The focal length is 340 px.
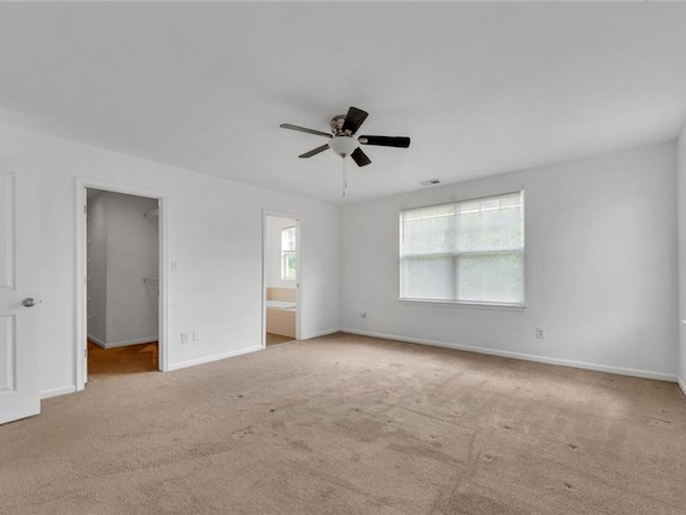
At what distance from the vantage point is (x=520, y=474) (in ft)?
6.39

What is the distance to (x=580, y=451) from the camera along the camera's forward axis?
2191 millimetres

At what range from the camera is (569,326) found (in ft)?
13.3

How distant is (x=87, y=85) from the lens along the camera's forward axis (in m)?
2.37

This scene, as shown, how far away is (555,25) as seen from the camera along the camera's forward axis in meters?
1.80

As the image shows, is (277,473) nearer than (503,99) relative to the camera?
Yes

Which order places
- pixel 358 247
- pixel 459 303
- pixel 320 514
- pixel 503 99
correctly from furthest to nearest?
pixel 358 247
pixel 459 303
pixel 503 99
pixel 320 514

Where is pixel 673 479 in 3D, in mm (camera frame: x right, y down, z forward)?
(1870, 1257, 1901)

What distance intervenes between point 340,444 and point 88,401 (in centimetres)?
242

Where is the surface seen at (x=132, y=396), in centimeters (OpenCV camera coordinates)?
(-199, 131, 319)

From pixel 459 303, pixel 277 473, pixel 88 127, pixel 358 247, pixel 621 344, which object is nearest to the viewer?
pixel 277 473

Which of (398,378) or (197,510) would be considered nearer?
(197,510)

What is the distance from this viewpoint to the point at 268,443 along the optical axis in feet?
7.56

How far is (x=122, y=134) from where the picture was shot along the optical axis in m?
3.21

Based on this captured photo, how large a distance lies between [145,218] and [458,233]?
515 cm

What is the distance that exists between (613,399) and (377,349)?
2.76m

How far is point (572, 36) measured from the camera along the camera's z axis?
1.88 m

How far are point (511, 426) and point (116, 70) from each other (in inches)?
147

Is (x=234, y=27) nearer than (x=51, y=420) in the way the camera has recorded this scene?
Yes

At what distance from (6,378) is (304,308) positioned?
375 centimetres

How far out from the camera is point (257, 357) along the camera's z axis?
4.61 m

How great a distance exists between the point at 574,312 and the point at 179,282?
4817mm

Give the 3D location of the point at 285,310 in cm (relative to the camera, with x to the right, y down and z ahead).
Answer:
(-106, 97, 618)
